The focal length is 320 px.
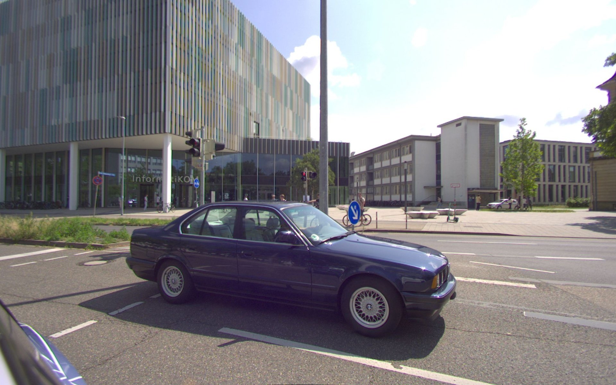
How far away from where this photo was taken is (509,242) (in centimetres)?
1162

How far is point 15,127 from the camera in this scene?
138ft

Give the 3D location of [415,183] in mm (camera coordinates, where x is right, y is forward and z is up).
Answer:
(18021, 51504, 1271)

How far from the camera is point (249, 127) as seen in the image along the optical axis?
1913 inches

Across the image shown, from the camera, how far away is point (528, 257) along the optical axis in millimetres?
8042

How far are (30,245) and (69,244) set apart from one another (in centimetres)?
168

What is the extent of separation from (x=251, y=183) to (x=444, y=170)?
98.2 ft

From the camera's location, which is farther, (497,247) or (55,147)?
(55,147)

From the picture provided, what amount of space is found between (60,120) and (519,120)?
171 ft

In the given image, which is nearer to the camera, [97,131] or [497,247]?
[497,247]

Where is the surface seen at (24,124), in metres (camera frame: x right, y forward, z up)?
(-36.05, 41.34, 8.38)

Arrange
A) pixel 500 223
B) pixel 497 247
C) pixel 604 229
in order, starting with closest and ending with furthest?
pixel 497 247
pixel 604 229
pixel 500 223

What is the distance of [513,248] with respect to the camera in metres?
10.00

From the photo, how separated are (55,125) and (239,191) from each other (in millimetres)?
23671

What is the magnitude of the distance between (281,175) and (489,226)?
33.5 m

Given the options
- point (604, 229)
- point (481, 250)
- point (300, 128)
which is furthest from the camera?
point (300, 128)

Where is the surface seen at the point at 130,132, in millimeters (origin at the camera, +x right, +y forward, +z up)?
(-18794, 34727, 6171)

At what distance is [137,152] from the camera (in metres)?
45.1

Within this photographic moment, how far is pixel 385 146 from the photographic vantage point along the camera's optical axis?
195ft

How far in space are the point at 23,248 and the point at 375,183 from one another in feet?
195

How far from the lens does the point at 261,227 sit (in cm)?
537

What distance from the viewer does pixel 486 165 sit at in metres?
47.0

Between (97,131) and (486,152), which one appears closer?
(97,131)
